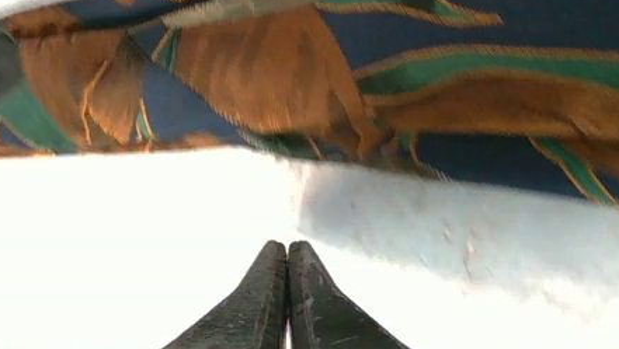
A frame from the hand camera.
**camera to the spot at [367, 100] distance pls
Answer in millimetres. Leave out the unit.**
120

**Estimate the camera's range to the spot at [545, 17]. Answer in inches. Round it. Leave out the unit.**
4

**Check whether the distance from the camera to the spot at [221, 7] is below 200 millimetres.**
Yes

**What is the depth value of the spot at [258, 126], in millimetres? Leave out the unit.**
133

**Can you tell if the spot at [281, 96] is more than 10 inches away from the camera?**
No

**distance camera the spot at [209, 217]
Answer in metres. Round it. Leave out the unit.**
0.17

